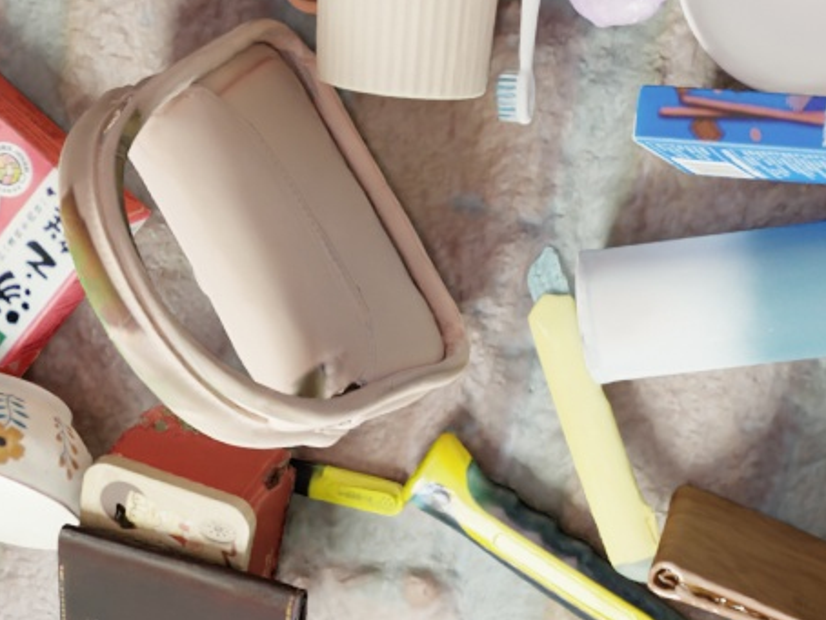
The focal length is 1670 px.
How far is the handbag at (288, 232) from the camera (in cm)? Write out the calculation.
Edges: (150, 75), (348, 435)
True size ≈ 17.6 cm
Size in the image = √((348 - 150)² + (435 - 75)²) = 411 px
Depth = focal length × true size / size in the image = 1670 × 17.6 / 411 = 71.5 cm
